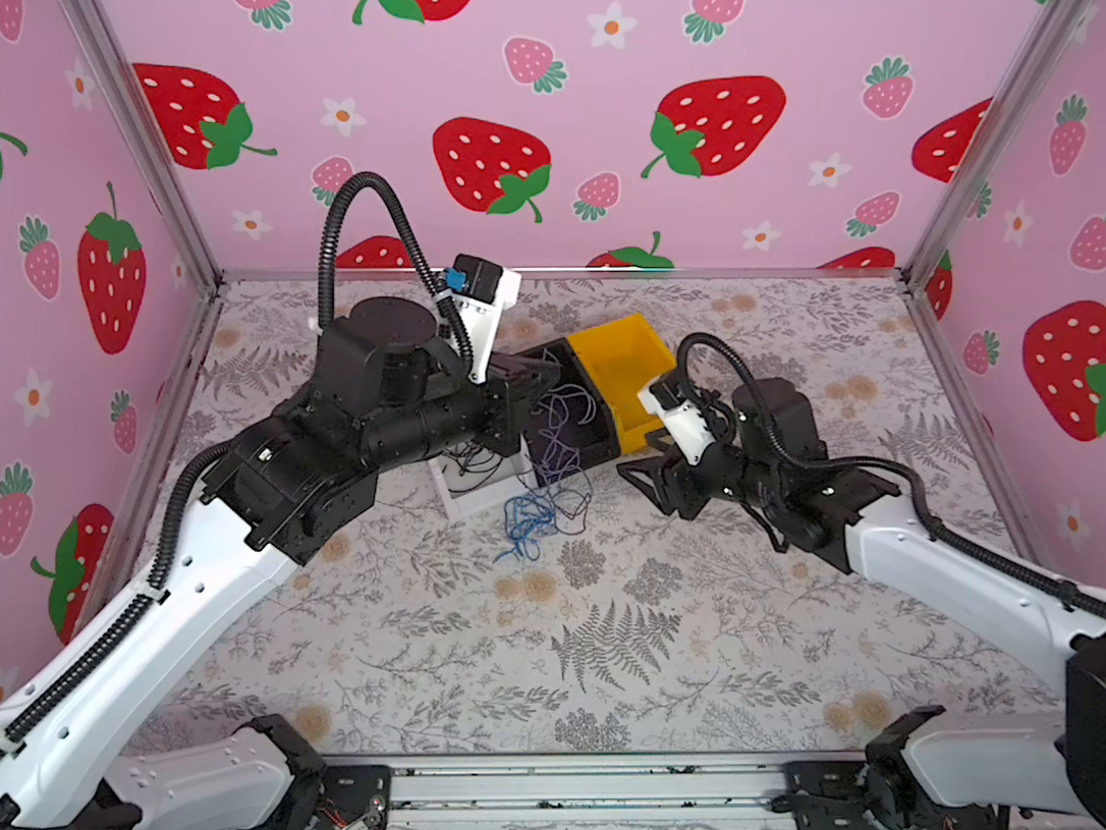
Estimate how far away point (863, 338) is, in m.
1.16
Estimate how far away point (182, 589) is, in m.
0.42
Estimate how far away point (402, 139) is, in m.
1.08
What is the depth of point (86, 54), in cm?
92.9
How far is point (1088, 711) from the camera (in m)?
0.43
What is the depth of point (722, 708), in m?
0.81
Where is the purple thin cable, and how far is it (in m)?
(532, 407), 0.616 m
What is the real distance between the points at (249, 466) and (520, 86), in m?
0.72
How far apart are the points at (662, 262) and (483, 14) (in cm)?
51.3
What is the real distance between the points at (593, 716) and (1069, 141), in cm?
90.7
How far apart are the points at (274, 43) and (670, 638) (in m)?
0.88
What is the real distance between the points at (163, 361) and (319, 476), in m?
0.84
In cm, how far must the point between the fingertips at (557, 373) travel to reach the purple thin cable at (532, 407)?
4.6
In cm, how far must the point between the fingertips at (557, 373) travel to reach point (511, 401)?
10.7
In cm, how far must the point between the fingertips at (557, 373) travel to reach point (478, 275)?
13.9
